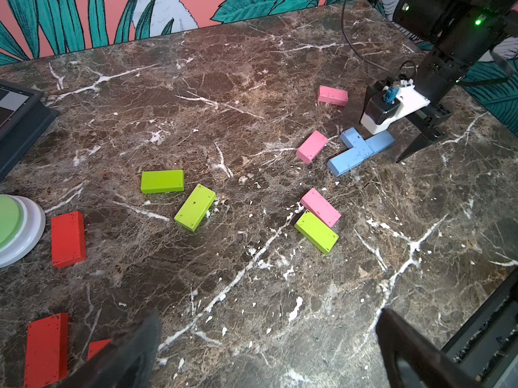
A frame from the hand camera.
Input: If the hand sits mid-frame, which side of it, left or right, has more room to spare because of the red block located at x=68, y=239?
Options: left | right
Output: right
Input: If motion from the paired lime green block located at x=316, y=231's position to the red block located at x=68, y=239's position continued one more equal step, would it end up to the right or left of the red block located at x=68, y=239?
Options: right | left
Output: left
